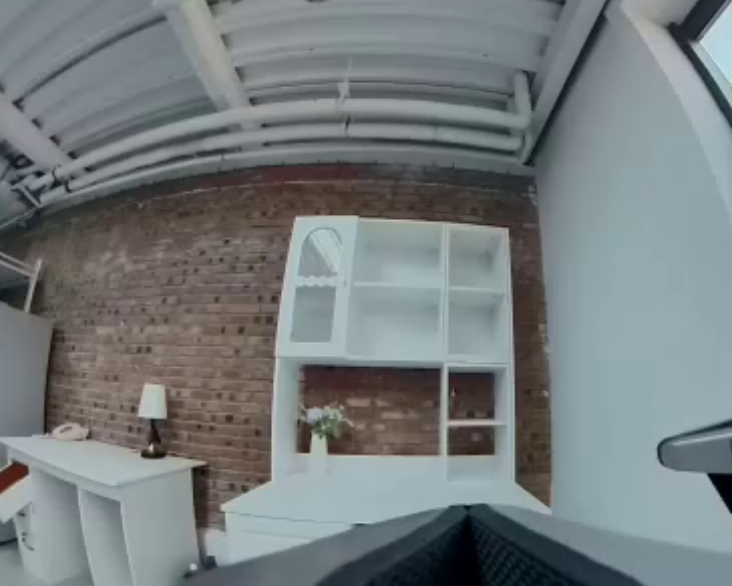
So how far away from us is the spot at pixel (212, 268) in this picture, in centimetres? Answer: Around 191.2 cm.
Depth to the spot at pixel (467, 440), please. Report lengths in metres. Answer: Around 1.334 m.
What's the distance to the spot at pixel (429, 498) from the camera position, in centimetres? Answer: Around 87.5 cm.
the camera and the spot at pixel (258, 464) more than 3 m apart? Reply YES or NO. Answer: NO.
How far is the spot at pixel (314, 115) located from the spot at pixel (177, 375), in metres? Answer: Around 1.608 m.
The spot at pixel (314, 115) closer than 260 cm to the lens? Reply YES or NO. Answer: YES.
